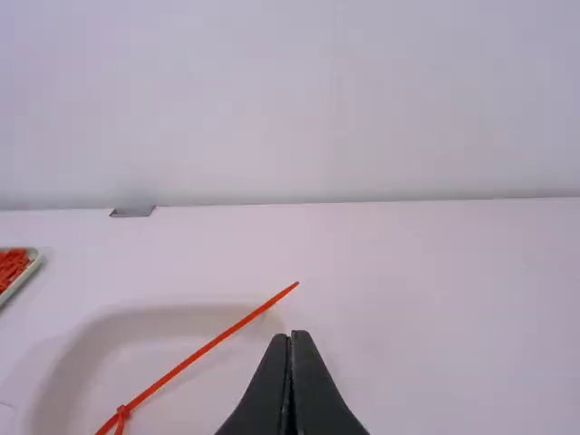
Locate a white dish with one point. (82, 362)
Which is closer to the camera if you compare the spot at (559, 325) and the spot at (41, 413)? The spot at (41, 413)
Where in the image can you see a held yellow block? Not in frame
